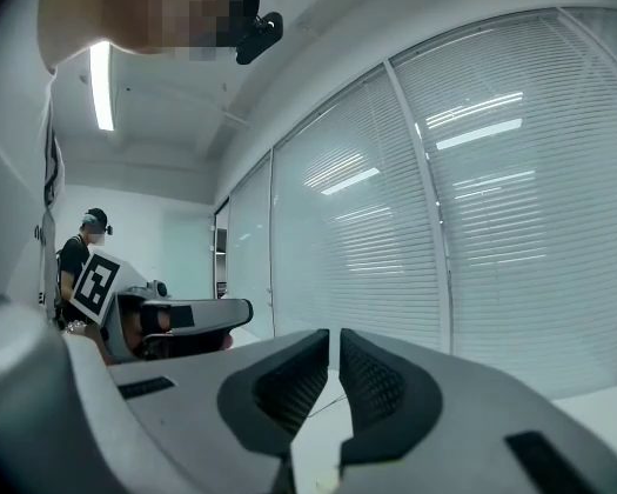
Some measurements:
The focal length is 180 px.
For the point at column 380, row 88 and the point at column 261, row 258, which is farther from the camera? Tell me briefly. It would be the point at column 261, row 258.
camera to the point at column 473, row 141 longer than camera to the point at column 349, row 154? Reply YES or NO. NO.
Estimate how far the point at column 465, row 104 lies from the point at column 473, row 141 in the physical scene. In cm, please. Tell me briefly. Estimated: 17.8 centimetres.
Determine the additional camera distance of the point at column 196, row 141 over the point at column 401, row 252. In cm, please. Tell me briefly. 189.5 centimetres behind.
